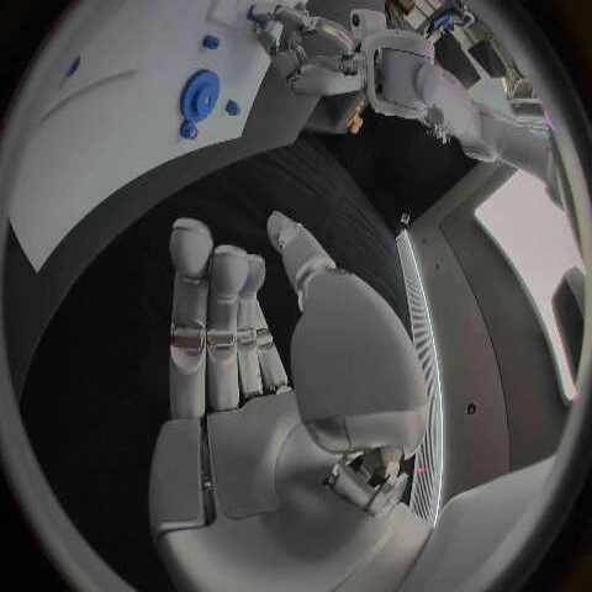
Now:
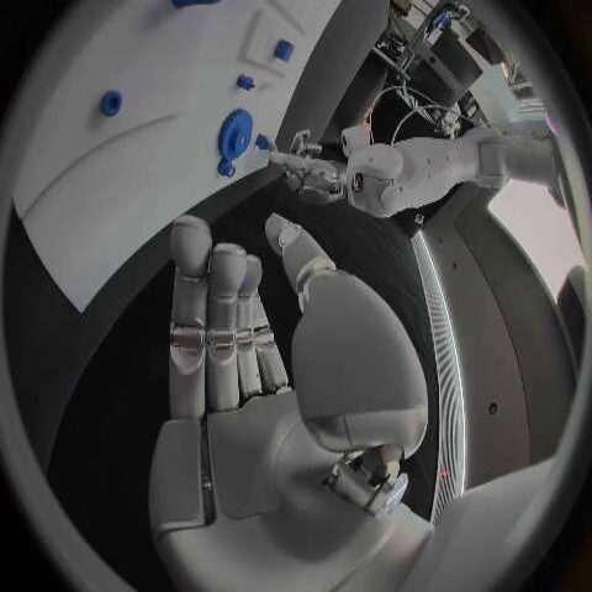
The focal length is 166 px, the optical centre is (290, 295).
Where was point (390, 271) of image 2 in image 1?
[372, 266]
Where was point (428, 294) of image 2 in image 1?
[409, 292]
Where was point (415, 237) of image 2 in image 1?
[399, 236]
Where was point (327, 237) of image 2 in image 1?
[309, 225]
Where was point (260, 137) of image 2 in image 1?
[231, 103]
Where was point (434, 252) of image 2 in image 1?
[418, 252]
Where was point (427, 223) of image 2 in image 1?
[413, 223]
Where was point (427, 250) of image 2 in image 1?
[411, 250]
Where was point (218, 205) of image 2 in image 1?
[184, 172]
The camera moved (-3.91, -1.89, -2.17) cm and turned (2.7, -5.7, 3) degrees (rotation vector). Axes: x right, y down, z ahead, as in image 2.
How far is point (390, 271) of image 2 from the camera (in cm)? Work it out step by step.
In image 1: (372, 266)
Lens distortion: too large to triangulate
Depth by eye: about 143.3 cm
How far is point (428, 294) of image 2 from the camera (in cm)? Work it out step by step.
In image 1: (409, 292)
Lens distortion: too large to triangulate
Depth by eye: about 164.9 cm
